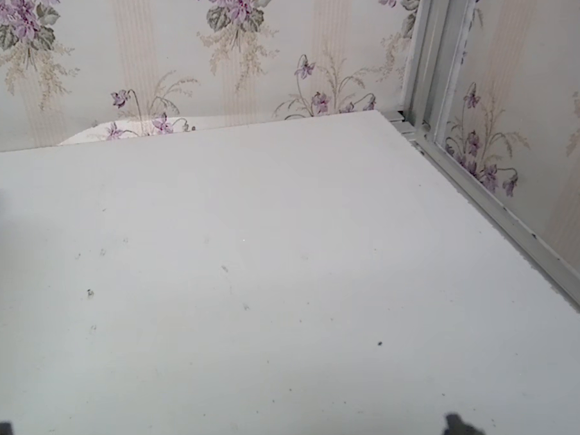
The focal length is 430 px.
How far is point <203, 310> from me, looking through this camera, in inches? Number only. 10.5
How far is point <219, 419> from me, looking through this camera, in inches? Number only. 8.4
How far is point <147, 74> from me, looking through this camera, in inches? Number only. 17.1
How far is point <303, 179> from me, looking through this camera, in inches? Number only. 15.6
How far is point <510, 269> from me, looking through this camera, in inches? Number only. 12.6
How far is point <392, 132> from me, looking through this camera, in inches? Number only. 18.7
